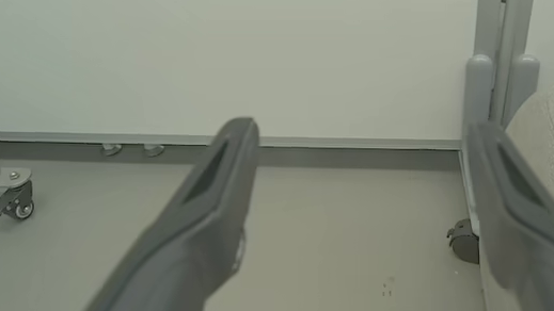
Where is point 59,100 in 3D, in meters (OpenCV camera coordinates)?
(-0.379, -0.099, 0.963)

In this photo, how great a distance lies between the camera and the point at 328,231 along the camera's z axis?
2.714 ft

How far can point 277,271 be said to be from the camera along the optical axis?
0.79 metres

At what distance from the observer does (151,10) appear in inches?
32.18

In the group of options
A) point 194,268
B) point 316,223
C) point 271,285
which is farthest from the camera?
point 316,223

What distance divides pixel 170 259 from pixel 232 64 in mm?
785

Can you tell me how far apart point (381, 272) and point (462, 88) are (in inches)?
12.00

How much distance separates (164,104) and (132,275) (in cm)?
86.7

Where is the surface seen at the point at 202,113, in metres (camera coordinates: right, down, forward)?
(-0.126, -0.073, 0.918)

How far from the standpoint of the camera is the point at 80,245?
34.84 inches

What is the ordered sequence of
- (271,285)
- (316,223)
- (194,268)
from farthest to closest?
(316,223)
(271,285)
(194,268)

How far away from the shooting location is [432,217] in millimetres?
816

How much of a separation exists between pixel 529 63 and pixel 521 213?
0.74 m

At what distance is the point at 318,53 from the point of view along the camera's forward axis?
0.80 meters

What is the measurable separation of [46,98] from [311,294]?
58.1cm

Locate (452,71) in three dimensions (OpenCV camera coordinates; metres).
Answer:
(0.269, -0.127, 0.776)

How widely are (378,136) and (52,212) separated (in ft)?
1.87

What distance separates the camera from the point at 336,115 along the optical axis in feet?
2.84

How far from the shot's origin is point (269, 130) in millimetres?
904

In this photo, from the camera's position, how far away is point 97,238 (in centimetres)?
89.1

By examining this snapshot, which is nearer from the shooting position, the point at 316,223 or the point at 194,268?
the point at 194,268
